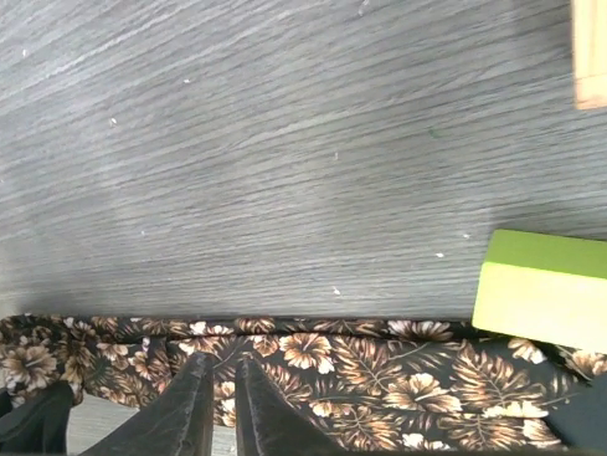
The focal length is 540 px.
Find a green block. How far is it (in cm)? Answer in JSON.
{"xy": [589, 295], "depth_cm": 14.9}
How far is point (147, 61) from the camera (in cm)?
21.1
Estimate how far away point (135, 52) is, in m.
0.212
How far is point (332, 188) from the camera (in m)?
0.199
